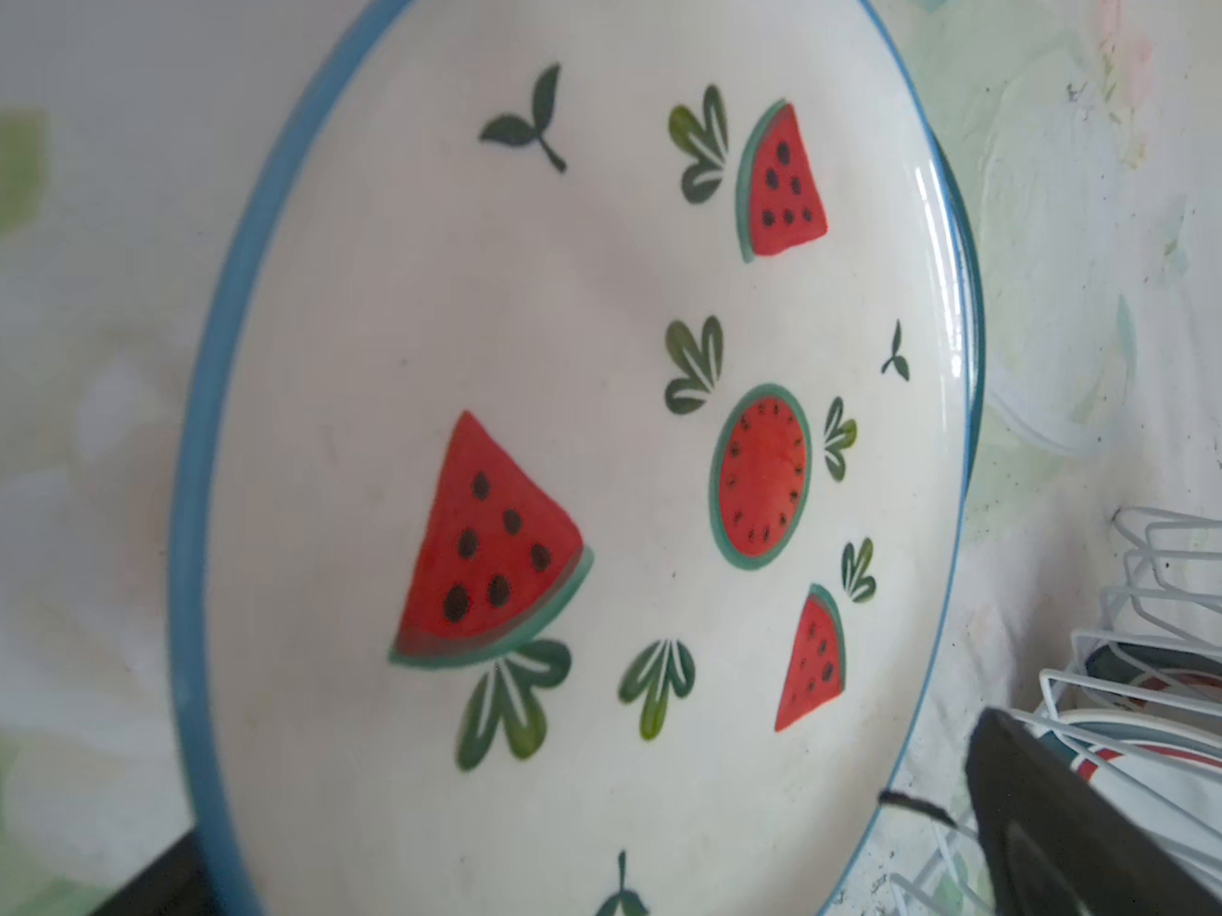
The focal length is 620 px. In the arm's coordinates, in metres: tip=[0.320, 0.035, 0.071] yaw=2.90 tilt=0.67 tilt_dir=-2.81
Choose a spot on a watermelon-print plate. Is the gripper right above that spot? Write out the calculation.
Watermelon-print plate: at (524, 569)
Where the gripper would land: (529, 619)
Offset right in the picture ~ -0.002 m
Offset up in the picture ~ 0.011 m
Picture right, in the arm's axes = (cos(yaw), sin(yaw)) = (cos(2.90), sin(2.90)) = (-0.971, 0.239)
Picture up, in the arm's axes = (-sin(yaw), cos(yaw)) = (-0.239, -0.971)
Move = offset right * picture right + offset up * picture up = -0.002 * (-0.971, 0.239) + 0.011 * (-0.239, -0.971) = (-0.001, -0.011) m
Target = tip + move = (0.320, 0.035) + (-0.001, -0.011) = (0.319, 0.024) m
Length of the move = sqrt((-0.001)**2 + (-0.011)**2) = 0.011 m
Lined up (within 0.02 m)? 0.011 < 0.02, so yes
